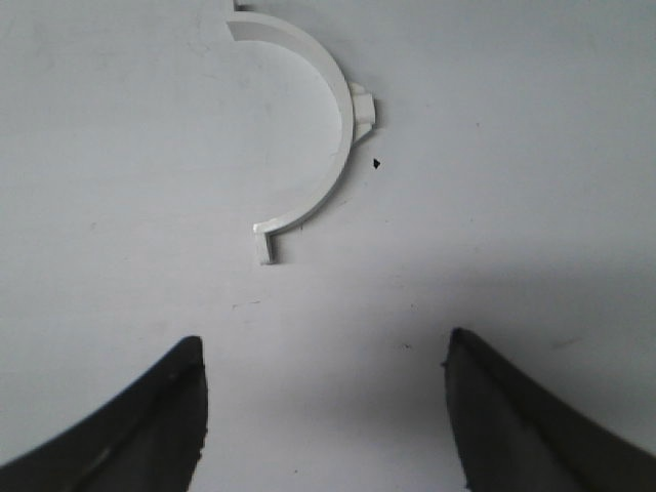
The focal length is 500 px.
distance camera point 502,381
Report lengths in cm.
8.9 cm.
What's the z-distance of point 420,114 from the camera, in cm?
29.0 cm.
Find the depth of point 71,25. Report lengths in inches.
11.7 in.
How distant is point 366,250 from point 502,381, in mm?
194 mm.
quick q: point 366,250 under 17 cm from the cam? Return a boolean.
False
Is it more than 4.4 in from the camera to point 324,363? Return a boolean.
True
